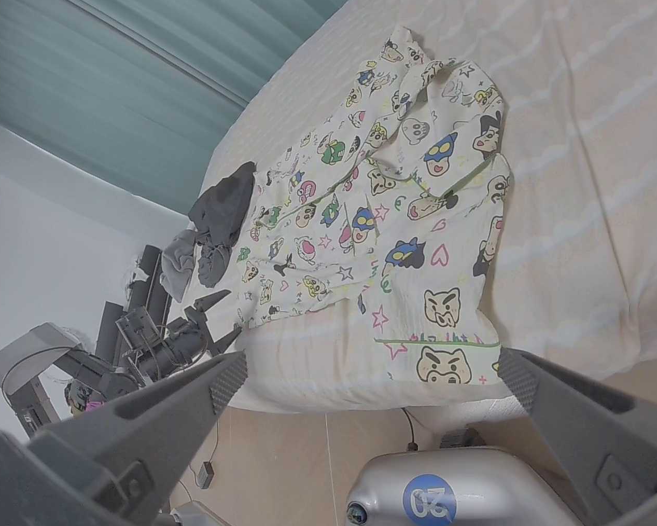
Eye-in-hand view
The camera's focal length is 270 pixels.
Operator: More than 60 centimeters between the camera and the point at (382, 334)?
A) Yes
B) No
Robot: B)
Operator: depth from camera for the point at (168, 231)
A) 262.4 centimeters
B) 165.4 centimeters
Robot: A)
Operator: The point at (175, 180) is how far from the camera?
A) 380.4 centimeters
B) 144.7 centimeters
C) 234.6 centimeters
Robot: C)
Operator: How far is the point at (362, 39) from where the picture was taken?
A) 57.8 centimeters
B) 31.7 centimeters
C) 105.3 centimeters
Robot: A)
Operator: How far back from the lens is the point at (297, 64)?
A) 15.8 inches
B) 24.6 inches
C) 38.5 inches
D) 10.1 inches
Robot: C)
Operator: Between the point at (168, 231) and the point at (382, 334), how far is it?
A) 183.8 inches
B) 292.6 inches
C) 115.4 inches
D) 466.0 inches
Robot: C)
